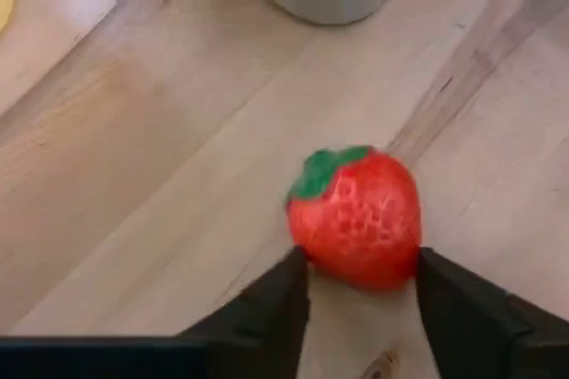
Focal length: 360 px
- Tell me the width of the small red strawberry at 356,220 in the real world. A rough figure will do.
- approximately 0.04 m
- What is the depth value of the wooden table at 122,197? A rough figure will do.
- approximately 0.11 m
